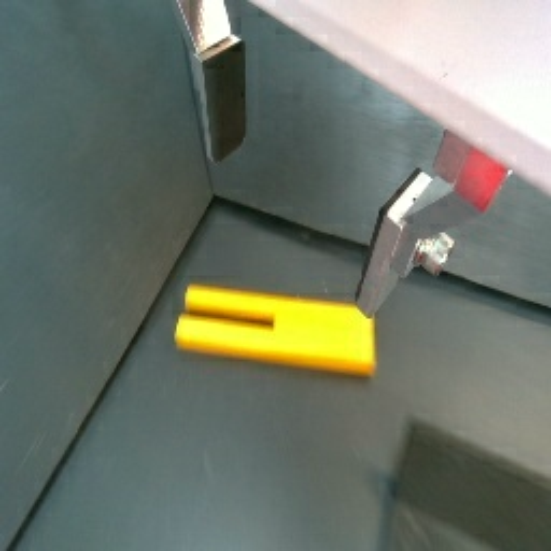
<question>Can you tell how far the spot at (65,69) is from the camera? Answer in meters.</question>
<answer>Maybe 0.257 meters.</answer>
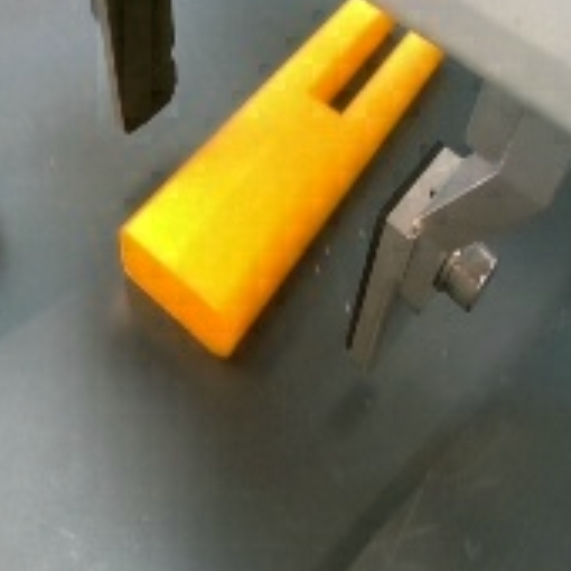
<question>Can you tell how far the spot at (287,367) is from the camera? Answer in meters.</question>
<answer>Maybe 0.144 meters.</answer>
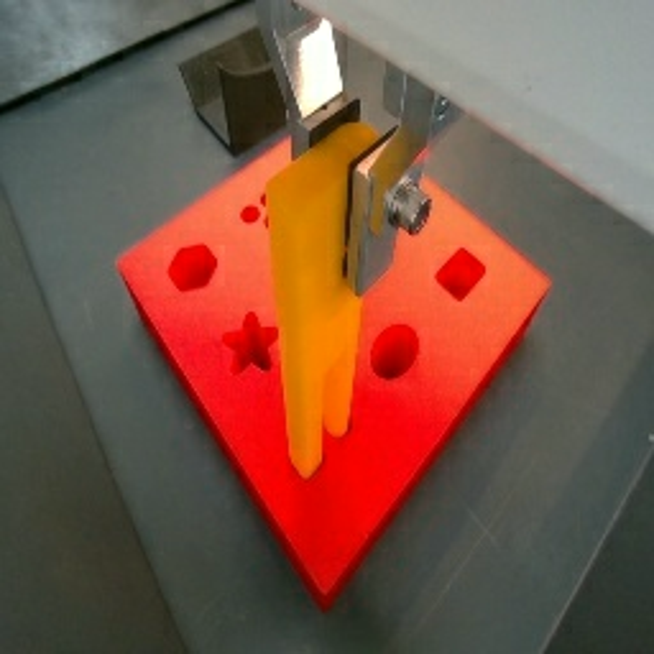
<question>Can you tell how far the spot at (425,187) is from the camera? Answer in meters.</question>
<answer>Maybe 0.334 meters.</answer>
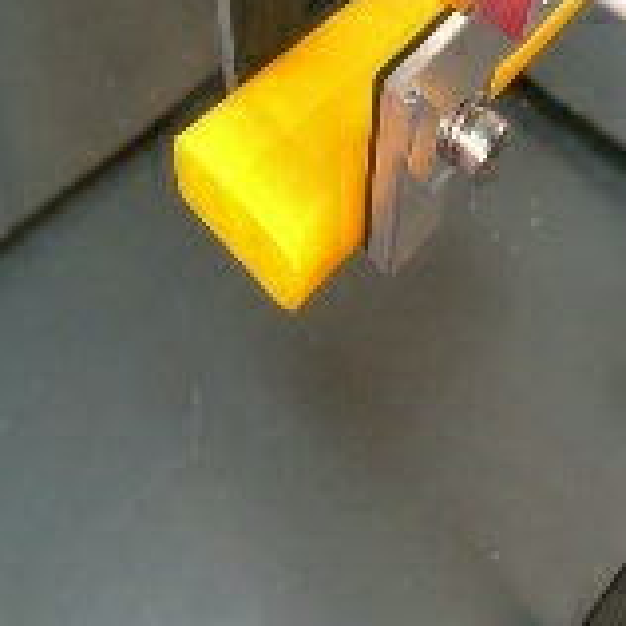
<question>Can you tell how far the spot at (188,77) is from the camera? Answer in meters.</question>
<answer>Maybe 0.261 meters.</answer>
